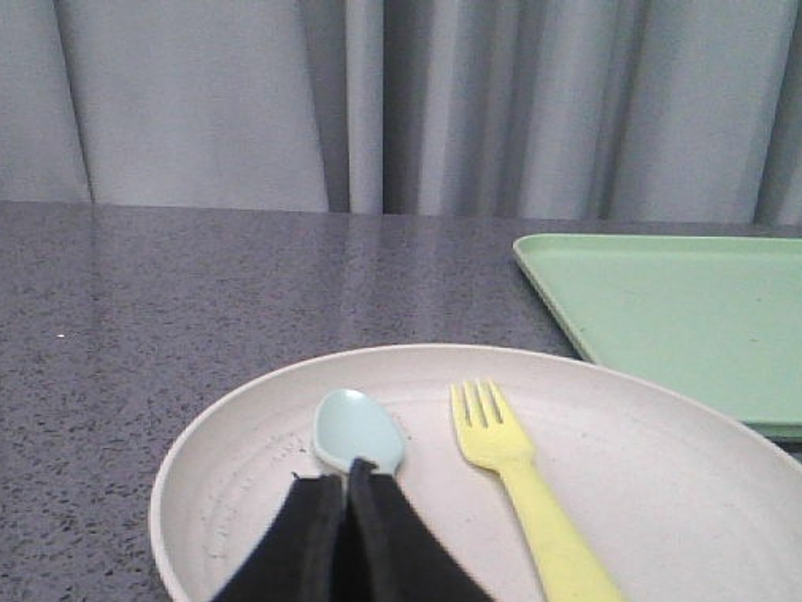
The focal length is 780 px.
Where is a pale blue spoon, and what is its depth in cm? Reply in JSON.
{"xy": [358, 431], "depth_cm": 29.2}
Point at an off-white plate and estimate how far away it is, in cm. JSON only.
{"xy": [723, 526], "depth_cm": 25.4}
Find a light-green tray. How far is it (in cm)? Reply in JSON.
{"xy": [707, 318], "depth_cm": 43.1}
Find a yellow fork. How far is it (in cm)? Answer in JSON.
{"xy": [548, 548], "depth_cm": 23.7}
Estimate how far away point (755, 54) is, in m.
0.60
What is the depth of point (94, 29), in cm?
58.8
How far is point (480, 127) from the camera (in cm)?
64.1
